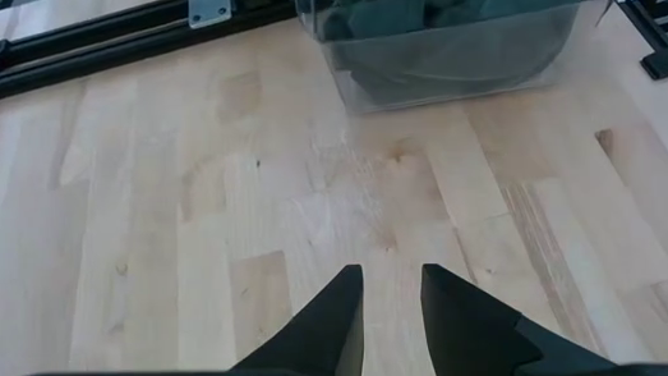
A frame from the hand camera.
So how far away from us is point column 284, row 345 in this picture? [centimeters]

6.4 cm

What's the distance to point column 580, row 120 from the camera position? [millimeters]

358 mm

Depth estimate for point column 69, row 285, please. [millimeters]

369 mm

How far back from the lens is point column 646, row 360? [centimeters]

26.0 cm

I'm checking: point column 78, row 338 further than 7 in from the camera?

yes

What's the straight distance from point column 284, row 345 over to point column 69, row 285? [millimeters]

386 mm

